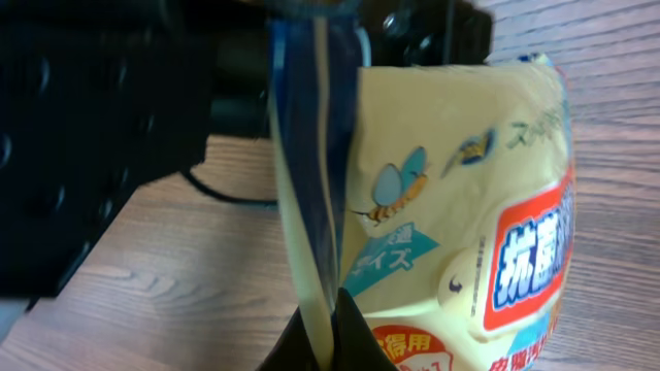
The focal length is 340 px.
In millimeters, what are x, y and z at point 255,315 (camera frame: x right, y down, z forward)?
(-72, 132, 334)

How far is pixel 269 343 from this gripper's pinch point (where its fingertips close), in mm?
276

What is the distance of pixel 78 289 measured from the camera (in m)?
0.440

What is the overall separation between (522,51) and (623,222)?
0.401 ft

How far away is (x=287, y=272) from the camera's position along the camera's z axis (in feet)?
1.007

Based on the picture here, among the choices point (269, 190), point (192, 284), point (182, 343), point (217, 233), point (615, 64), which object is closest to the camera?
point (615, 64)

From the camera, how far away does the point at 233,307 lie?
13.46 inches

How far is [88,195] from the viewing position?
72mm

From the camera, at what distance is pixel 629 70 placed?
7.36 inches

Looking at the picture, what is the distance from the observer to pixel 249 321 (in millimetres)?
338

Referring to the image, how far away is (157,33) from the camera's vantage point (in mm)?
73

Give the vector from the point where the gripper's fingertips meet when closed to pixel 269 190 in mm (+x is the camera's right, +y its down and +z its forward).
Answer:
(-50, -30, 200)

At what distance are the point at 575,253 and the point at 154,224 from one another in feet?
1.235

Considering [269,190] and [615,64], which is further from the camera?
[269,190]

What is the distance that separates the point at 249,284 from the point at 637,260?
0.300m

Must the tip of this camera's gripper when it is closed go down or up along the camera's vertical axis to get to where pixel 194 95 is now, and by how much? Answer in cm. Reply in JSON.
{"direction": "up", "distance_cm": 5.8}

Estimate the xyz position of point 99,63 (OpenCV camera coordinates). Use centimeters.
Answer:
(-4.3, -2.3, 6.3)

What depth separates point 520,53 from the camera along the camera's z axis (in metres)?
0.204

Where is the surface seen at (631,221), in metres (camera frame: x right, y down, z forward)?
(0.186, 0.023, 0.202)

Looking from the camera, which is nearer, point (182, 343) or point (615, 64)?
point (615, 64)

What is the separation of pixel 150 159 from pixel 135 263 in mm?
364

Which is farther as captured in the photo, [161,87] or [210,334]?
[210,334]

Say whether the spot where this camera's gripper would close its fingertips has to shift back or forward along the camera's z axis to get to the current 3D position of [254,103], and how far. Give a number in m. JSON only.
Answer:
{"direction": "forward", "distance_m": 0.025}

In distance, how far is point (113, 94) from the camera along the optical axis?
0.068 m

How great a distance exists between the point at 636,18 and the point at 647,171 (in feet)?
0.283

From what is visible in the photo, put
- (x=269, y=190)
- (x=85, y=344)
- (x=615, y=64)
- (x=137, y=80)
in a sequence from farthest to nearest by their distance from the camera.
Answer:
(x=85, y=344), (x=269, y=190), (x=615, y=64), (x=137, y=80)

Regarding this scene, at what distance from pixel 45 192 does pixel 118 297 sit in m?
0.426
